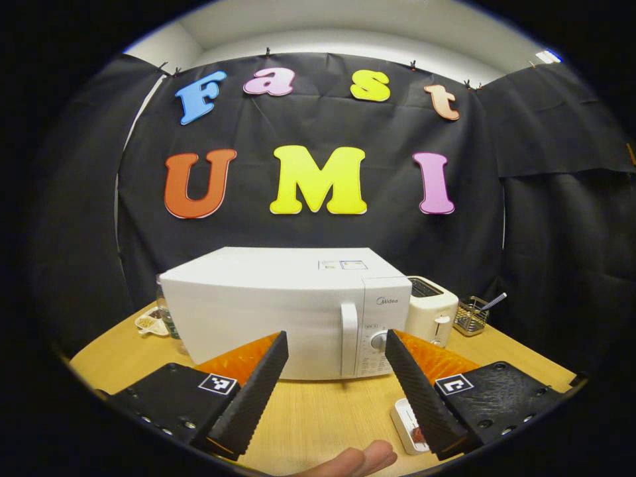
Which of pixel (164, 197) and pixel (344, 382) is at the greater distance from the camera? pixel (164, 197)
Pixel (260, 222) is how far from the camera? roughly 28.5 inches
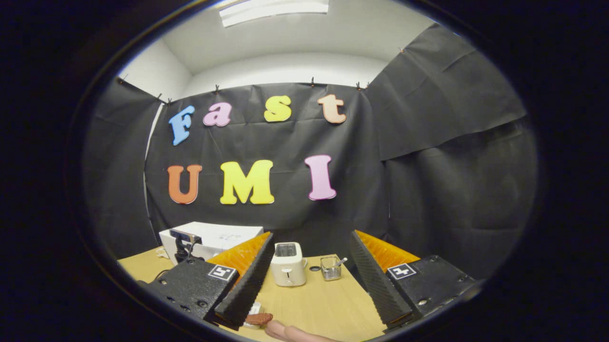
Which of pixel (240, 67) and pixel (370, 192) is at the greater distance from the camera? pixel (240, 67)
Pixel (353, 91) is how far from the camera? roughly 42.7 inches
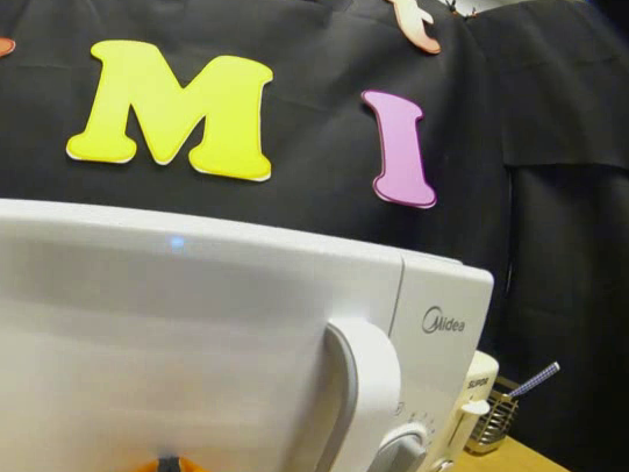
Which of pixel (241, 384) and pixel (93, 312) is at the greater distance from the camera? pixel (241, 384)
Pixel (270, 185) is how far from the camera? roughly 25.3 inches
